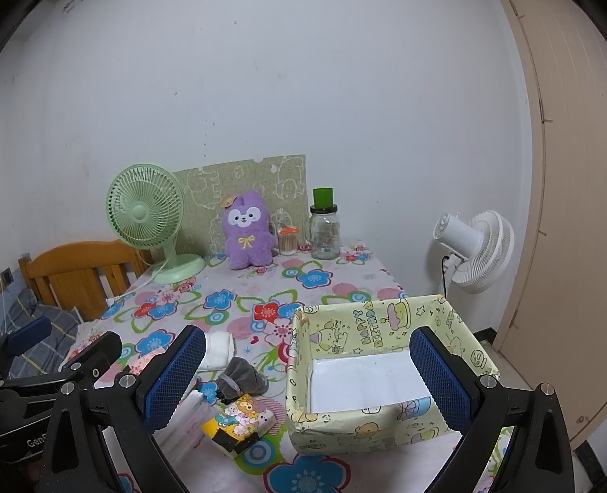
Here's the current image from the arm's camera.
Operator: Okay, the yellow patterned box at (385, 368) versus the white floor fan at (475, 256): which one's closer to the camera? Tell me briefly.
Robot: The yellow patterned box, I think.
Operator: Okay, the surface at (178, 446) versus the surface at (330, 112): which one's closer to the camera? Tell me briefly.
Robot: The surface at (178, 446), I think.
Operator: Okay, the surface at (270, 268) versus the surface at (305, 211): which one's closer to the camera? Tell me briefly.
Robot: The surface at (270, 268), I think.
Operator: How far are the white floor fan at (475, 256) and the surface at (305, 211) from each other? Tell me briefly.
Robot: It's about 56.0 centimeters.
Operator: The surface at (263, 160) from the surface at (128, 160), distance? Tell me briefly.
Robot: Roughly 46.5 centimeters in a straight line.
Operator: Give the depth of the surface at (431, 69) relative to the camera. Tell me briefly.
Robot: Looks like 61.1 centimeters.
Operator: What's the camera depth reading for the surface at (128, 160)? Tell me briefly.
Robot: 63.2 centimeters.
Operator: how far is it the yellow patterned box at (385, 368) to the surface at (330, 112)
Tell me briefly.
Robot: Straight line: 67.7 centimeters.
